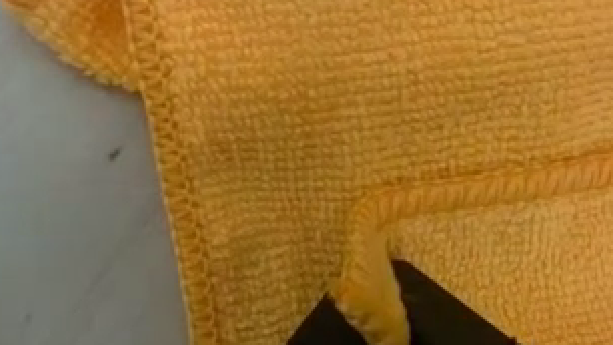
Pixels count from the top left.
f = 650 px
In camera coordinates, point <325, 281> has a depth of 10.6 cm.
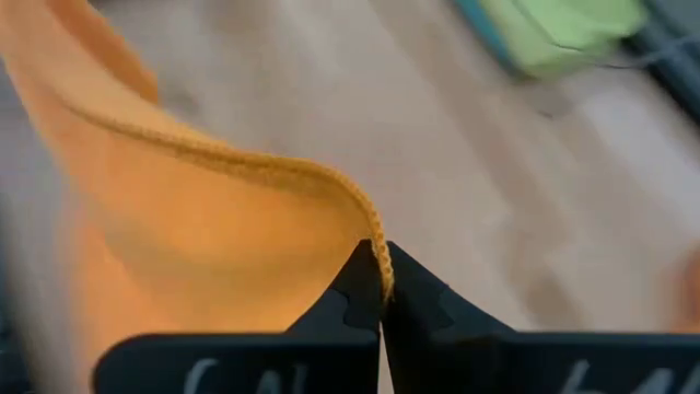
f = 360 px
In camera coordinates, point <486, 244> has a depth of 36.6 cm.
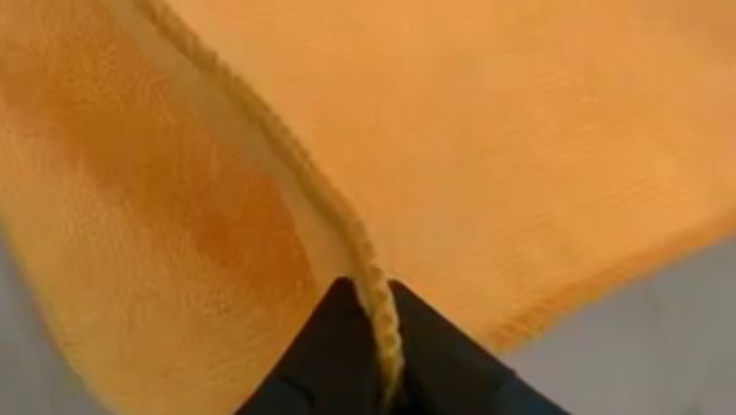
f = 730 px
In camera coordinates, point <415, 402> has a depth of 7.7 cm.
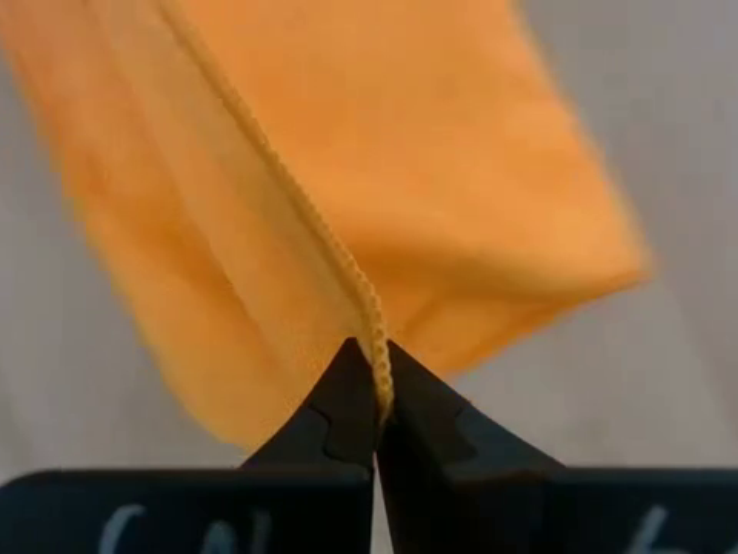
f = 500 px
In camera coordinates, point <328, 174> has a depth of 17.1 cm.
